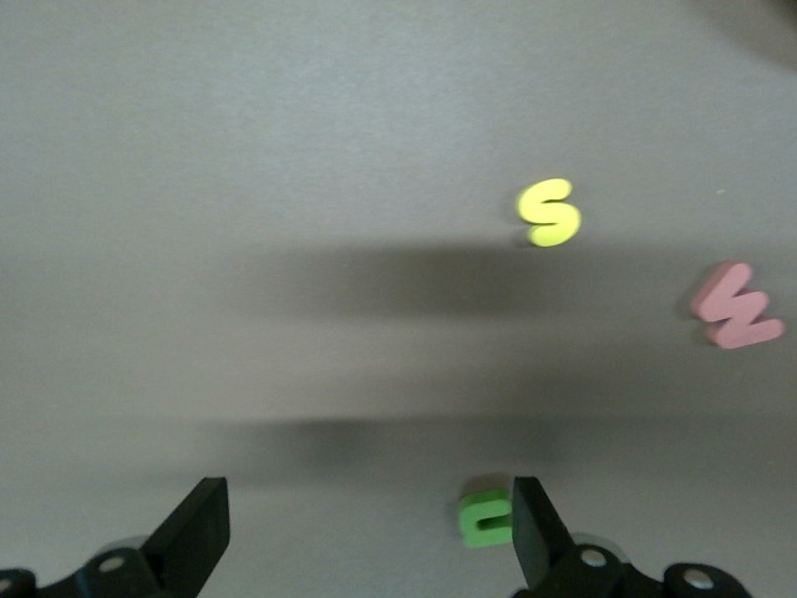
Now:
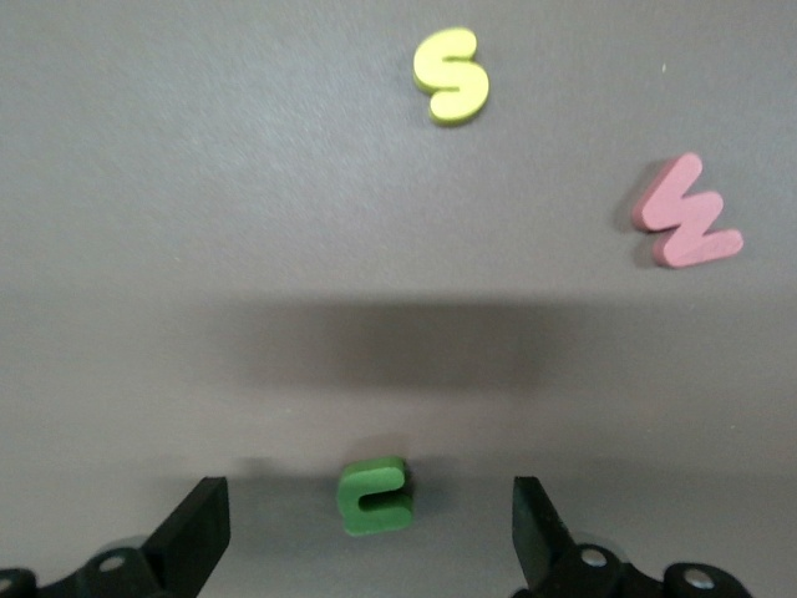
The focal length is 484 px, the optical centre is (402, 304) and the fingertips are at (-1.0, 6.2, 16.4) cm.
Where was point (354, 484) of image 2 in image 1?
[473, 511]
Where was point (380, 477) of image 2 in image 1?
[493, 506]
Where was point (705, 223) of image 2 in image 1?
[752, 315]
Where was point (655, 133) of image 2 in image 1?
[711, 244]
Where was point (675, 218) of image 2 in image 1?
[727, 313]
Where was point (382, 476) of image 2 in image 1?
[494, 506]
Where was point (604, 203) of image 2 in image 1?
[667, 298]
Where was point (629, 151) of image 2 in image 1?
[689, 258]
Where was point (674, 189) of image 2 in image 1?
[726, 291]
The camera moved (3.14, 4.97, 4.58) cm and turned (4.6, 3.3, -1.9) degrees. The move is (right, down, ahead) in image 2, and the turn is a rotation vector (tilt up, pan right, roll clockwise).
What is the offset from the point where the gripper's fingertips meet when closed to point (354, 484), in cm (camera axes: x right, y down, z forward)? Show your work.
Match in image 1: (473, 511)
Lens distortion: small
With the camera's turn undone = (473, 511) rotated by (-4.6, -3.3, 1.9) degrees = (439, 559)
Parallax in x = 439 - 354 = 85 px
Pixels from centre = 439 - 402 = 37 px
Depth = (focal length · move right - pixels from centre · move ahead) / parallax = (484 · 3.14 - 37 · 4.58) / 85 = (1519.76 - 169.46) / 85 = 1350.3 / 85 = 15.9 cm
Right of the camera = (x - centre x) · depth / focal length = (354 - 402) · 15.9 / 484 = -1.6 cm
Down from the camera = (y - centre y) · depth / focal length = (484 - 304) · 15.9 / 484 = 5.9 cm
From the fingertips = (right, down, depth) - fingertips = (-1.6, 5.9, 15.9) - (-1.0, 6.2, 16.4) = (-0.6, -0.3, -0.5) cm
Between the fingers? yes
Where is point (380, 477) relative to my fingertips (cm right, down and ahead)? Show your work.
Match in image 1: (493, 506)
Lens distortion: small
With the camera's turn undone = (493, 506) rotated by (-4.6, -3.3, 1.9) degrees = (460, 554)
Parallax in x = 460 - 380 = 80 px
Pixels from centre = 460 - 402 = 58 px
Depth = (focal length · move right - pixels from centre · move ahead) / parallax = (484 · 3.14 - 58 · 4.58) / 80 = (1519.76 - 265.64) / 80 = 1254.12 / 80 = 15.7 cm
Right of the camera = (x - centre x) · depth / focal length = (380 - 402) · 15.7 / 484 = -0.7 cm
Down from the camera = (y - centre y) · depth / focal length = (477 - 304) · 15.7 / 484 = 5.6 cm
From the fingertips = (right, down, depth) - fingertips = (-0.7, 5.6, 15.7) - (-1.0, 6.2, 16.4) = (0.3, -0.6, -0.7) cm
Between the fingers? yes
